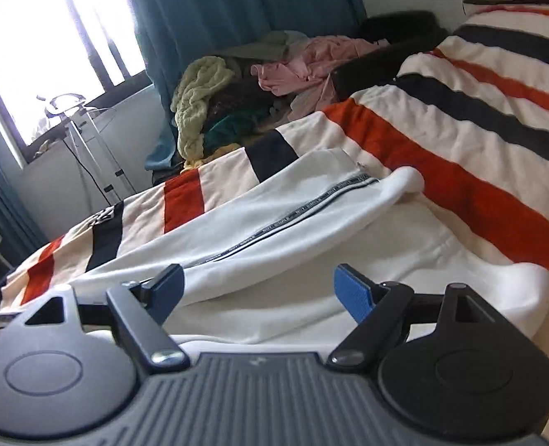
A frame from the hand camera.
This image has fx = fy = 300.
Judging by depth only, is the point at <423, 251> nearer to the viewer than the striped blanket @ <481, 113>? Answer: Yes
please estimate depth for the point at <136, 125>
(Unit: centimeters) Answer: 157.8 cm
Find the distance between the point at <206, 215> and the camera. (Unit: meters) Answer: 0.522 m
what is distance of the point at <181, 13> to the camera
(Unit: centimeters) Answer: 132.2 cm
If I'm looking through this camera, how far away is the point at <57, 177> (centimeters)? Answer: 155.9 cm
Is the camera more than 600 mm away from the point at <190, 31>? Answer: Yes
